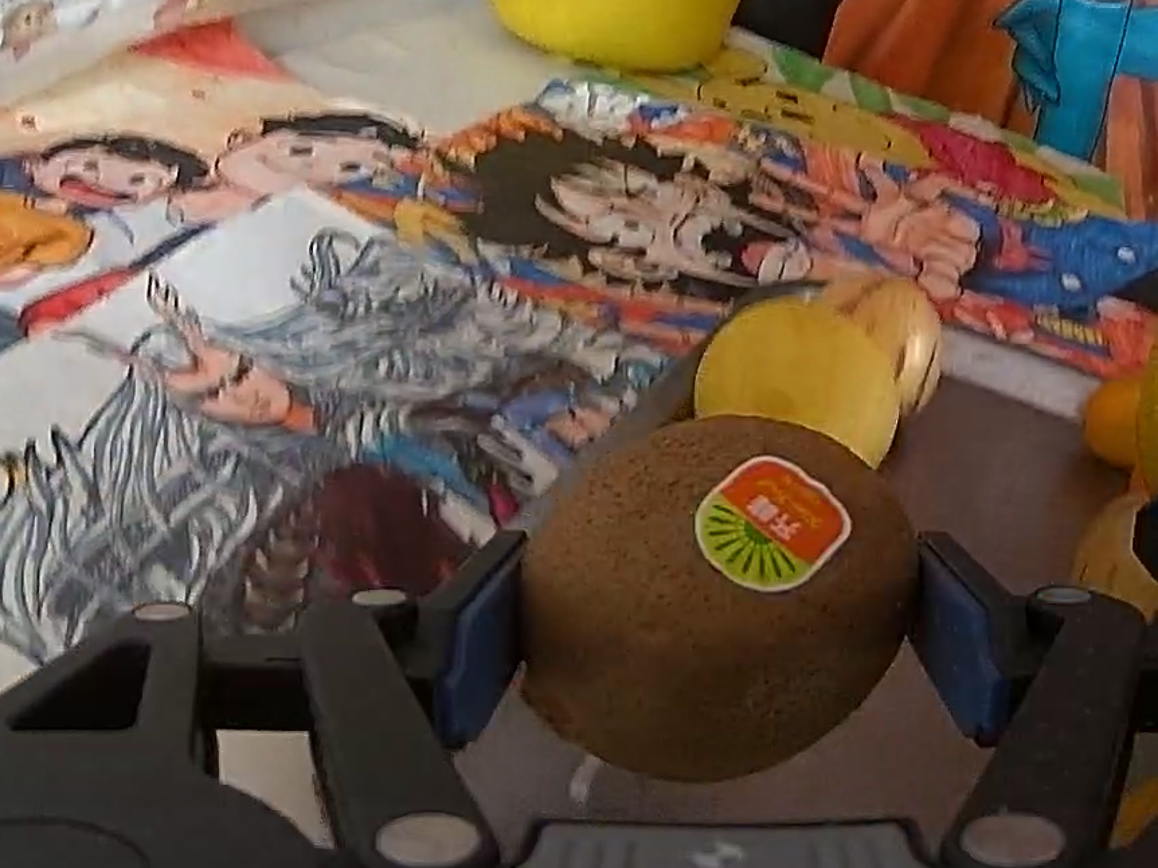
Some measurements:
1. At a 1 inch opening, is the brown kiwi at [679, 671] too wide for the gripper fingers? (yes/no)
yes
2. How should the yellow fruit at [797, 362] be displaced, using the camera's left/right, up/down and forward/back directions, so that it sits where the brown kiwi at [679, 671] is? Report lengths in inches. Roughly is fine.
1 inch left, then 1 inch down, then 6 inches back
